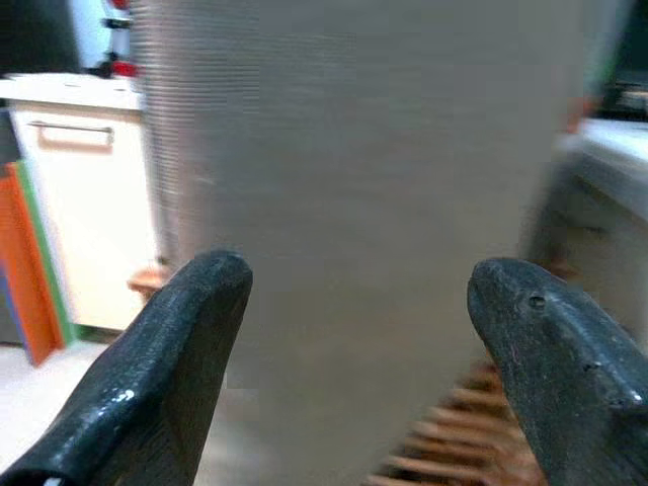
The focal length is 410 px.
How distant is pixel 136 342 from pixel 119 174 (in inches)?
40.38

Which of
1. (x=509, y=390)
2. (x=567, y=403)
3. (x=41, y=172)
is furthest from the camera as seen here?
(x=41, y=172)

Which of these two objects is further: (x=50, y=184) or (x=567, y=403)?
(x=50, y=184)

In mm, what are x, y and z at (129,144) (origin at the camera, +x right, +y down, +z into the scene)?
(-447, -214, 932)

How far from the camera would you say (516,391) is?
8.1 centimetres

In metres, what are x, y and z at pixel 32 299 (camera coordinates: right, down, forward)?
(-0.766, 0.162, 1.066)

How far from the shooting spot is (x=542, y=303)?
0.07 metres

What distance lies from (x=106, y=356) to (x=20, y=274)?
1.22m

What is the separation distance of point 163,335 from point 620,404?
0.07 meters

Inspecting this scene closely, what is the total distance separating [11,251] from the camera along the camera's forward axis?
100.0 centimetres

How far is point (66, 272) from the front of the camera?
1.11 meters

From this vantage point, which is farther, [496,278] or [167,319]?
[496,278]

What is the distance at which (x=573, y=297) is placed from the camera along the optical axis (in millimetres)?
74

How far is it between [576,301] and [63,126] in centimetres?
111.2

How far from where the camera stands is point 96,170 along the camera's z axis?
97.1 cm

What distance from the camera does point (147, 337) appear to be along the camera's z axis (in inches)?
2.47

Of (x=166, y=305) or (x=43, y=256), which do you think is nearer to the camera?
(x=166, y=305)

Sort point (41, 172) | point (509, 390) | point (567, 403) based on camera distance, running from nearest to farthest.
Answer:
1. point (567, 403)
2. point (509, 390)
3. point (41, 172)

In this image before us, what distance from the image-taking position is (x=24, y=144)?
3.183 feet

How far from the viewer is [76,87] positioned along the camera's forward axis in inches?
36.20

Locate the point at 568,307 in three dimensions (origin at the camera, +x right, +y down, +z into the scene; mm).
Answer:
(42, 12, 70)

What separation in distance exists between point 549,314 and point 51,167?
3.832 ft

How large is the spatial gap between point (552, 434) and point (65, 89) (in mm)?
1100
